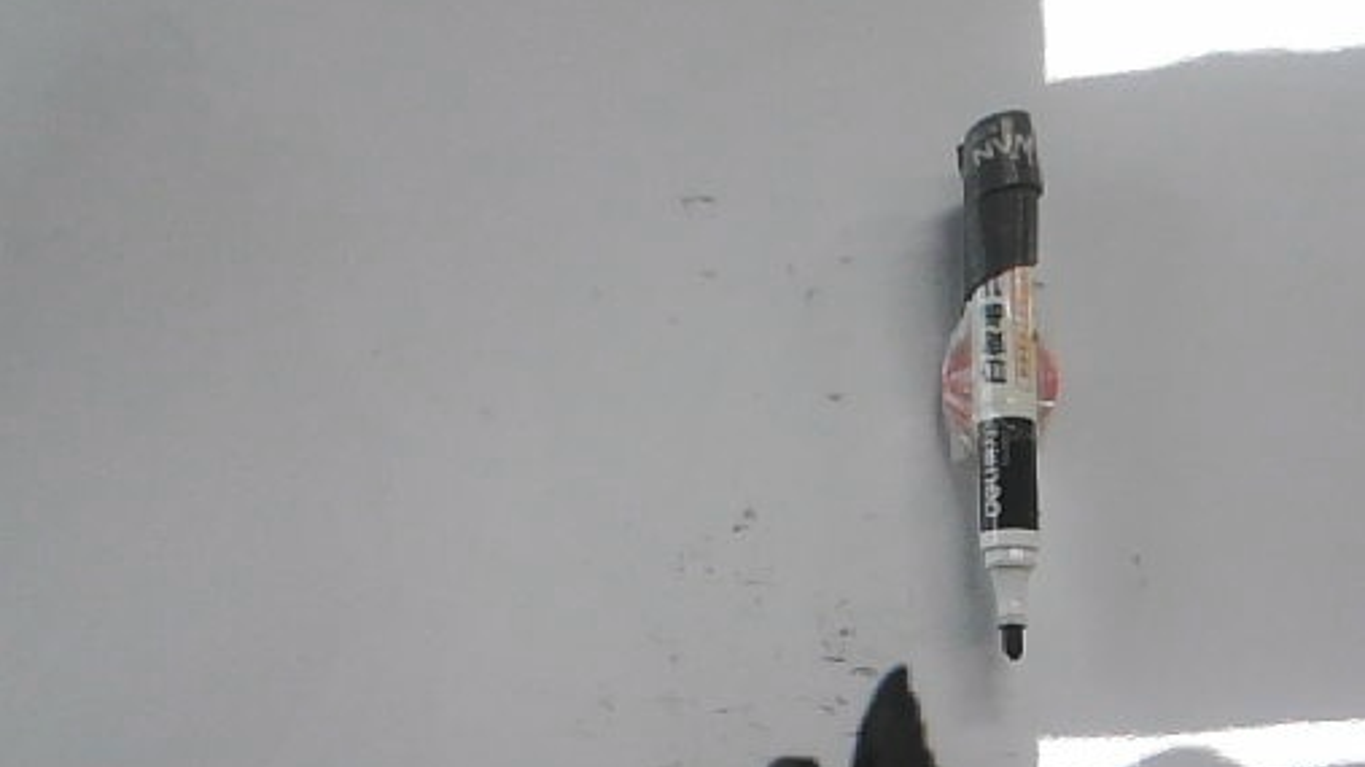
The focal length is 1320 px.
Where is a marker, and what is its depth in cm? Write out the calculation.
Location: (997, 157)
Edge pixels: (998, 114), (1016, 657)
Apparent size = √((1016 − 998)² + (657 − 114)²) = 543 px
Actual size ≈ 13.9 cm
Depth = focal length × actual size ÷ apparent size = 1320 × 13.9 ÷ 543 = 33.8 cm
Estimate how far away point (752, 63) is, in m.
0.381
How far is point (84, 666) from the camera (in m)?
0.356
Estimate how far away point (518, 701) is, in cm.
34.7
